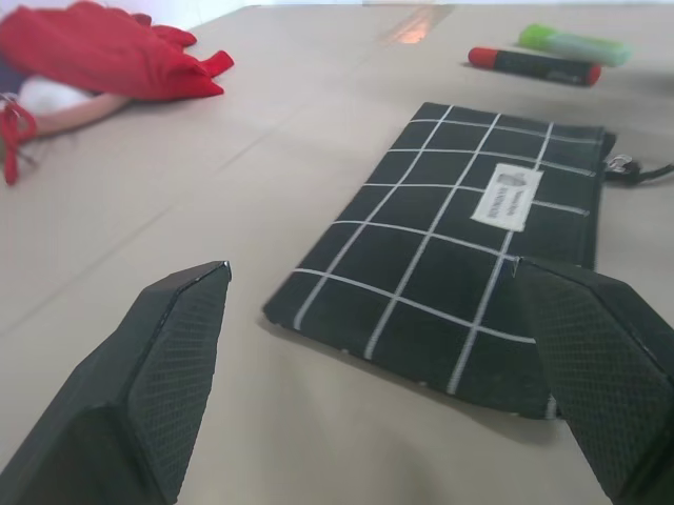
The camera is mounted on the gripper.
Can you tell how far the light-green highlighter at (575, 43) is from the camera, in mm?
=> 376 mm
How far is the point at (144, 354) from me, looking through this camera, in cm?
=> 6.1 cm
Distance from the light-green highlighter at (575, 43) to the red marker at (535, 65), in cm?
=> 3.7 cm
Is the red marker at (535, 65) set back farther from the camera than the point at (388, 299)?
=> yes
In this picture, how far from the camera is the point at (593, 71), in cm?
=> 36.2 cm
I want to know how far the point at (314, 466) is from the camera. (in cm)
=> 14.2 cm
